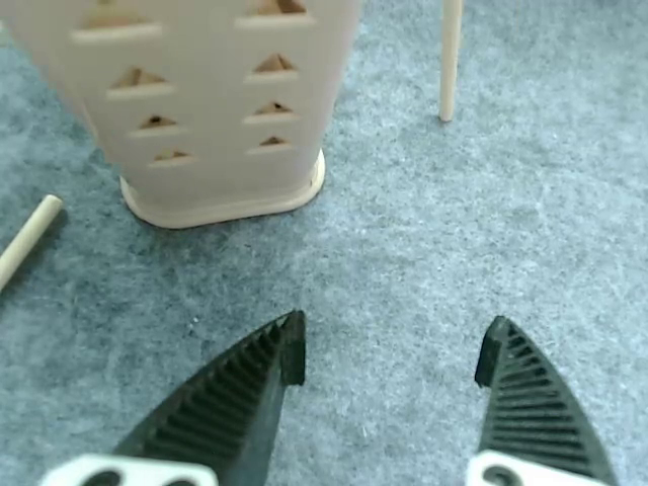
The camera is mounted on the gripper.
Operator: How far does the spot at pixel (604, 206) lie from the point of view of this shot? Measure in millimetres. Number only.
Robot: 193
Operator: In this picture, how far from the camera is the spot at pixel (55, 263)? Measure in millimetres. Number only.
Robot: 152
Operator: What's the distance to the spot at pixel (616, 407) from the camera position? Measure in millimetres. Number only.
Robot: 168
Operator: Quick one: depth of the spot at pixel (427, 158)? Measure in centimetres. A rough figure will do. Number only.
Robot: 19
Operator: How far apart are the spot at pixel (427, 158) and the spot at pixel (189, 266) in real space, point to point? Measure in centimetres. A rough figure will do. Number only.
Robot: 10
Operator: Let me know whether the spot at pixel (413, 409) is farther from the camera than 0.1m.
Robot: yes
